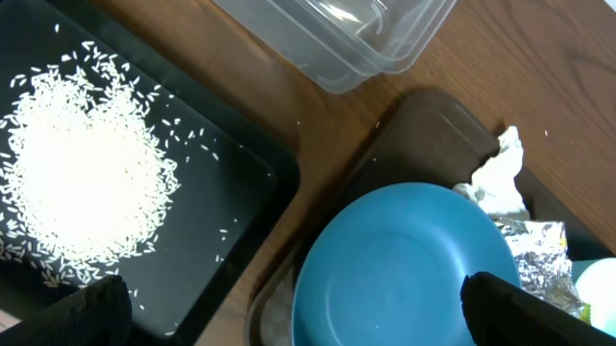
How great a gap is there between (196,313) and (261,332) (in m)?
0.055

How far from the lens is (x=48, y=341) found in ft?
0.210

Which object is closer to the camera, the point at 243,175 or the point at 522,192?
the point at 243,175

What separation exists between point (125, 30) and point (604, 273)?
1.492 feet

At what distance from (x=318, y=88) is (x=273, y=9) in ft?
0.281

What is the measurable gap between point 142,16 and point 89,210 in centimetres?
15.9

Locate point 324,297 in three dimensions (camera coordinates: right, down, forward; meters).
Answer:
(0.014, 0.103, 0.296)

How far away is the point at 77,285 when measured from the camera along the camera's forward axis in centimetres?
24.8

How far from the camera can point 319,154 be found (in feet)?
1.033

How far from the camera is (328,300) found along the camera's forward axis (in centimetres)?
29.8

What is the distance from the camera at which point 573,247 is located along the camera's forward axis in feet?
1.285

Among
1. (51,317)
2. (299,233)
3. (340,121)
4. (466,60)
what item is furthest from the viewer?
(466,60)

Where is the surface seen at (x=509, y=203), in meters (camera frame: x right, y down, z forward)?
(0.191, 0.029, 0.343)

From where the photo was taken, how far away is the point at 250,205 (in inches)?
11.42

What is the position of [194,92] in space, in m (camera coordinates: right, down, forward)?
(-0.089, -0.064, 0.275)

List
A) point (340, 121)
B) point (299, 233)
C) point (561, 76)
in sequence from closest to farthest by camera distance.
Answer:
point (299, 233) < point (340, 121) < point (561, 76)

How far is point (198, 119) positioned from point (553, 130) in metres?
0.382

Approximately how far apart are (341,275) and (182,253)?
0.131 meters

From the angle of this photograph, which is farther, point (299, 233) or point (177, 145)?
point (299, 233)

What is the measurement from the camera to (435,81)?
361mm

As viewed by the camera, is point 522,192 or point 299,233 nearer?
point 299,233

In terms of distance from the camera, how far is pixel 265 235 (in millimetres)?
281

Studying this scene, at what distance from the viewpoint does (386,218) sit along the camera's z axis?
0.314m
